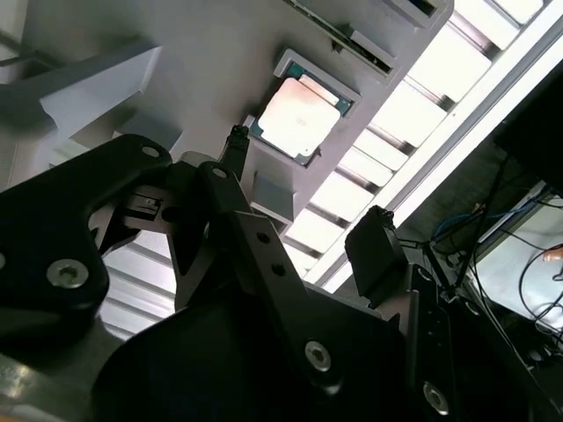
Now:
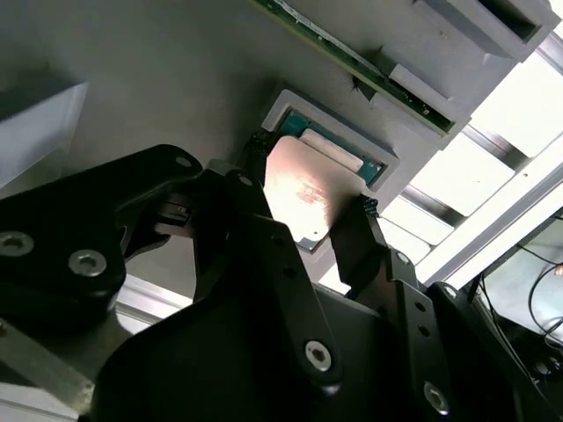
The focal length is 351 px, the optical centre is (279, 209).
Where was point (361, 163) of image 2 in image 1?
[337, 99]
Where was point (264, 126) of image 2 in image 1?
[275, 73]
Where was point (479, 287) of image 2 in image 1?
[471, 272]
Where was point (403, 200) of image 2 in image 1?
[369, 134]
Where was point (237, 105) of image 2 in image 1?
[257, 61]
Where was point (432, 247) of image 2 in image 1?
[394, 172]
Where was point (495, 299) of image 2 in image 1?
[487, 285]
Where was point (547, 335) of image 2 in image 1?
[538, 320]
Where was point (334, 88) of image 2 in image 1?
[320, 50]
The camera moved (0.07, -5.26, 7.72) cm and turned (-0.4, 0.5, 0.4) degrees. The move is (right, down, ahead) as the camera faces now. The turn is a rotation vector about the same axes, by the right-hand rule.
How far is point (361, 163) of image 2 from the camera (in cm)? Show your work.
Same point in image 1: (337, 99)
Lens distortion: small
With the camera's turn undone = (337, 99) rotated by (0.4, -0.5, -0.4) degrees = (333, 96)
Disparity in y = 96 - 163 = -67 px
Pixels from centre = 96 - 209 = -113 px
Depth = (focal length * move down - pixels from centre * move ahead) / disparity = (351 * (-5.26) - (-113) * 7.72) / (-67) = (-1846.26 - (-872.36)) / (-67) = -973.9 / (-67) = 14.5 cm
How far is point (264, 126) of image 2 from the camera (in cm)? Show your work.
Same point in image 1: (275, 73)
Lens distortion: small
With the camera's turn undone = (275, 73) rotated by (0.4, -0.5, -0.4) degrees = (271, 70)
Disparity in y = 70 - 126 = -56 px
Pixels from centre = 70 - 209 = -139 px
Depth = (focal length * move down - pixels from centre * move ahead) / disparity = (351 * (-5.26) - (-139) * 7.72) / (-56) = (-1846.26 - (-1073.08)) / (-56) = -773.18 / (-56) = 13.8 cm
